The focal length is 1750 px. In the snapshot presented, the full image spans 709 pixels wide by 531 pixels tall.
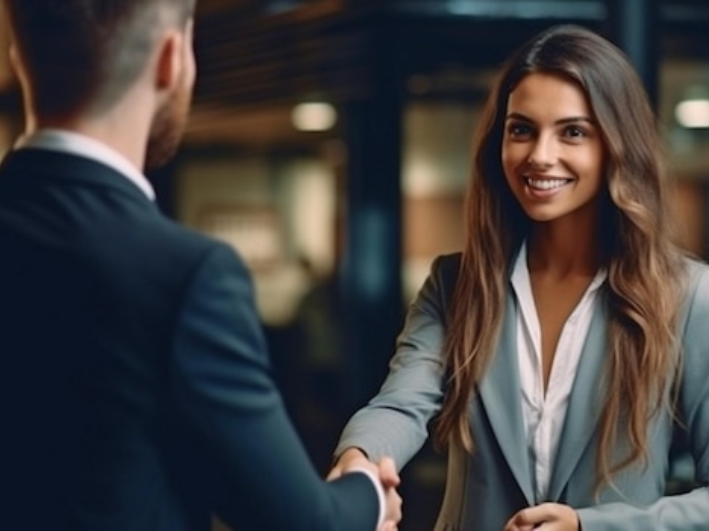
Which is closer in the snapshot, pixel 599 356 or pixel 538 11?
pixel 599 356

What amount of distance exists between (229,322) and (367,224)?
24.2 ft

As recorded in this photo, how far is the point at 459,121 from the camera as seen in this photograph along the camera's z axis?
11.5 metres

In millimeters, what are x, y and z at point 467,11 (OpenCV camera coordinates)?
(523, -1179, 8083)

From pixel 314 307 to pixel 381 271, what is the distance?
13.3 ft

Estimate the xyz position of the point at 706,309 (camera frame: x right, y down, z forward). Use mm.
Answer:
(501, 63, 2474)

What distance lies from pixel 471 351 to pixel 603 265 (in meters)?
0.23

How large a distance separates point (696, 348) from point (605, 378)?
135 millimetres

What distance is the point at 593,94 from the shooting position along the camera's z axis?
2.49 meters

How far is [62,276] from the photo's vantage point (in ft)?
5.78

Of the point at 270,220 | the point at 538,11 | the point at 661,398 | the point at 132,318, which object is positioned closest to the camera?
the point at 132,318

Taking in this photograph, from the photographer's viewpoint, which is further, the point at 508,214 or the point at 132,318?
the point at 508,214

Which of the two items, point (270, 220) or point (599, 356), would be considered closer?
point (599, 356)

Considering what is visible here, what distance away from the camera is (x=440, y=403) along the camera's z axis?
261 centimetres

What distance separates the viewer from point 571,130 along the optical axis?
8.27ft

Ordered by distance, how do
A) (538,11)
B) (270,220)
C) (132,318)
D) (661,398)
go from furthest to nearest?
(270,220) > (538,11) > (661,398) > (132,318)

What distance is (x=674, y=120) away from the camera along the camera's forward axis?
1234 cm

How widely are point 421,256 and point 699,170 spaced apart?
112 inches

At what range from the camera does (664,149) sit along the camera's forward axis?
2.63m

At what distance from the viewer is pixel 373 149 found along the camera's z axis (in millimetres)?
9133

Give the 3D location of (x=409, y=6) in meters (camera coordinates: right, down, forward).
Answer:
(0.26, -1.21, 8.18)

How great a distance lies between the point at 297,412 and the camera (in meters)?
12.2

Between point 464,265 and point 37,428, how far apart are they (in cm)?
103
